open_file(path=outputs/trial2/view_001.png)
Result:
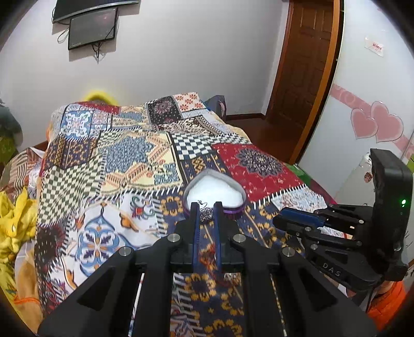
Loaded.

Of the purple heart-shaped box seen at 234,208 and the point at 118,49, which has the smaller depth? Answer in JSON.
{"answer": "purple heart-shaped box seen at 234,208"}
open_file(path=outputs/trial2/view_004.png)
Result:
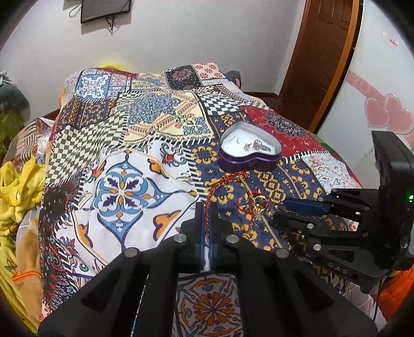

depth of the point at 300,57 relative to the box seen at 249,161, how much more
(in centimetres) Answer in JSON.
{"answer_cm": 116.4}
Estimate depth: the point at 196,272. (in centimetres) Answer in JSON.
{"answer_cm": 6.8}
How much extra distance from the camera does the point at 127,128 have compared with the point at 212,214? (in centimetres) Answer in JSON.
{"answer_cm": 17.8}
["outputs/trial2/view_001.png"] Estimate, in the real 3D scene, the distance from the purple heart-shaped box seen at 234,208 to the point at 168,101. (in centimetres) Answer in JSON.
{"answer_cm": 66.9}
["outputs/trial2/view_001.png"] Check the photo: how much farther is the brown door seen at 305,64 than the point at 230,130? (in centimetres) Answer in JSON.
{"answer_cm": 71.3}
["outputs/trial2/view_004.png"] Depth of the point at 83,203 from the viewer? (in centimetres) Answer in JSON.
{"answer_cm": 16.0}
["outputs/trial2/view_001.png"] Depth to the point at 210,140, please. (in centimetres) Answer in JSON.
{"answer_cm": 44.6}
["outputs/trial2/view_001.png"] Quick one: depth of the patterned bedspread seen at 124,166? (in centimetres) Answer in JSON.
{"answer_cm": 30.9}
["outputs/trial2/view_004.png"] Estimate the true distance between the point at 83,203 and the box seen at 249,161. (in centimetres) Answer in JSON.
{"answer_cm": 23.7}
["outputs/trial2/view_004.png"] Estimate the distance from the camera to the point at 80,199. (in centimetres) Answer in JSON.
{"answer_cm": 16.5}
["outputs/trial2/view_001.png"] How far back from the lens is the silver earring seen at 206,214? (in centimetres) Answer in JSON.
{"answer_cm": 22.3}
